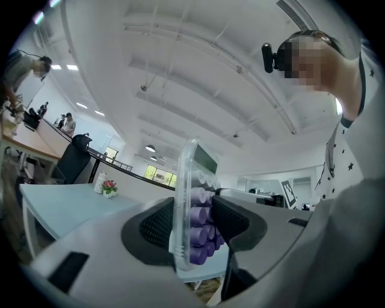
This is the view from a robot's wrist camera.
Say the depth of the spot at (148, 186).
89.4 cm.

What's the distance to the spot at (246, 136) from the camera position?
353.0 cm.

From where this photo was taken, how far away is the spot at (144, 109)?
369.7 cm.

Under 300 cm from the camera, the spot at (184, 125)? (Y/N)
N.

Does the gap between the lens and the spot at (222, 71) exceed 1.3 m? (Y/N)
Y.

